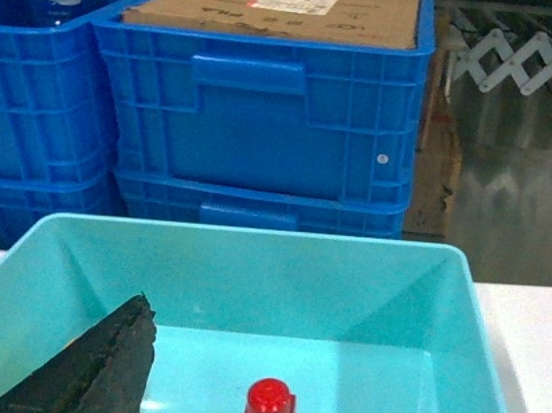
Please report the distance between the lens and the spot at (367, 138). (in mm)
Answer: 501mm
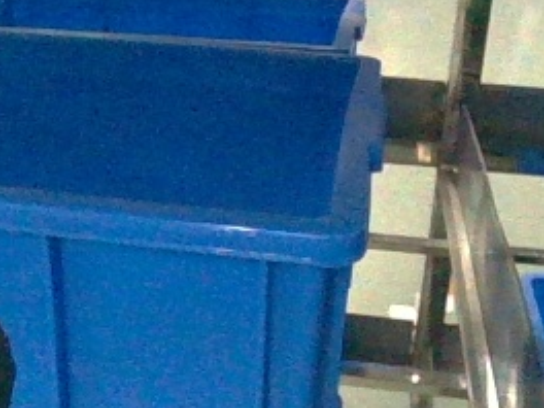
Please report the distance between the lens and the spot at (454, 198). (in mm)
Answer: 932mm
